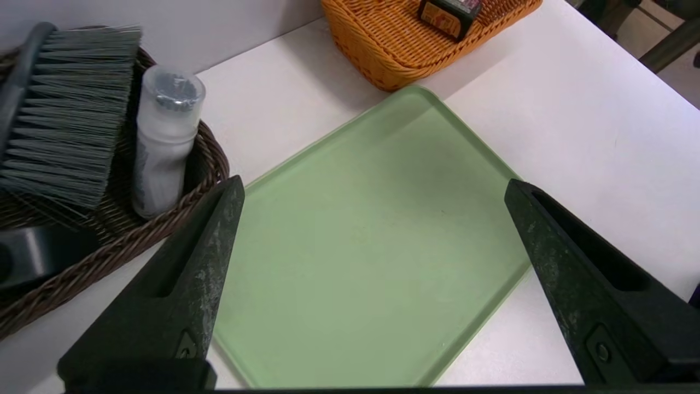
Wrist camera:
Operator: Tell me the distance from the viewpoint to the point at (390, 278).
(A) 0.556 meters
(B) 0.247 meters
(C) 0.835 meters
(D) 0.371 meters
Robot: D
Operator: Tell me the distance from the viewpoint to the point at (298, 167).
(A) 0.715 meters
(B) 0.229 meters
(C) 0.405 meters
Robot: C
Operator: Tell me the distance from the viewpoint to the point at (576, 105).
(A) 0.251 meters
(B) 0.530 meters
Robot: B
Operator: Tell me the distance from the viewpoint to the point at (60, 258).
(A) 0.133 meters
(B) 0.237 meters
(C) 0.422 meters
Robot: B
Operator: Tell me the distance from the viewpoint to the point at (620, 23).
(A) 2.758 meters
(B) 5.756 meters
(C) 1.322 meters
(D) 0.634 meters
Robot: C
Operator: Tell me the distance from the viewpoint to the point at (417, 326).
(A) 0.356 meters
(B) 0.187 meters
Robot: A
